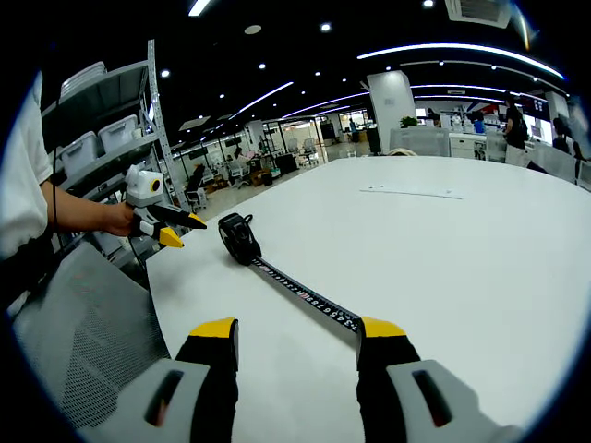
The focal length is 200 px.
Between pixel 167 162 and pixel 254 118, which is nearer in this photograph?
pixel 167 162

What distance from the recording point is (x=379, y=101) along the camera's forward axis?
4.027 meters

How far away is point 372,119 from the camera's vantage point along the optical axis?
4803 mm

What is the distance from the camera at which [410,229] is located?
12.09 inches

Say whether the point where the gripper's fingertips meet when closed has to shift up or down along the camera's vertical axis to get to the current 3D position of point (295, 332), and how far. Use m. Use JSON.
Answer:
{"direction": "down", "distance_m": 0.052}

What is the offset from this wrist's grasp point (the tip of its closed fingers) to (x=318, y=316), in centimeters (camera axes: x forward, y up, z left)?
(8.0, -3.7, -1.8)

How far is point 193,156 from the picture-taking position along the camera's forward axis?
483.6cm

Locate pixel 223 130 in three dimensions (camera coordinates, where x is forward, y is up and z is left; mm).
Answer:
(4989, 2906, 2205)

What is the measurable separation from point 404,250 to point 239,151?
554.9cm

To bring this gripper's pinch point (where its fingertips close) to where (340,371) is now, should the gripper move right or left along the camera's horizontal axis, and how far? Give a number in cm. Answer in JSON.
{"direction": "right", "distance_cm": 3.4}

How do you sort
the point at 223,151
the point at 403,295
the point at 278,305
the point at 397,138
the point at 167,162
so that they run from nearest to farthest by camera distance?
the point at 403,295 → the point at 278,305 → the point at 167,162 → the point at 397,138 → the point at 223,151

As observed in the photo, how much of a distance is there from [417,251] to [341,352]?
0.610 ft

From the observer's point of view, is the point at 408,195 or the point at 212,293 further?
the point at 408,195

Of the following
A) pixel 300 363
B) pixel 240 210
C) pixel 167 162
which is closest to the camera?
pixel 300 363

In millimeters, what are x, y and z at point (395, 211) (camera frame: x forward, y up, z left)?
(378, 36, -206)

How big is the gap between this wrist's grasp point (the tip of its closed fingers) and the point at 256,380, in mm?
98

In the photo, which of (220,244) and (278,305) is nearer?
(278,305)

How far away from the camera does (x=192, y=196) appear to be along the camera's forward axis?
3.906 metres

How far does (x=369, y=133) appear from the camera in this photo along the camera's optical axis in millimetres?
4607

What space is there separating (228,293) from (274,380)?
167mm

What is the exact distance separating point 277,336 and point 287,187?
658 mm

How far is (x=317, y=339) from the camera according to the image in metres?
0.179

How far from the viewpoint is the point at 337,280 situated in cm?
25.1

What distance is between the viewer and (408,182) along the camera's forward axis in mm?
516

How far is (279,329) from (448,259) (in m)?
0.242

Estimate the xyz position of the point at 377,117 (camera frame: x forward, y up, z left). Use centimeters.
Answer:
(427.2, 293.0, -207.8)

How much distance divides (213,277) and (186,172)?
18.436 feet
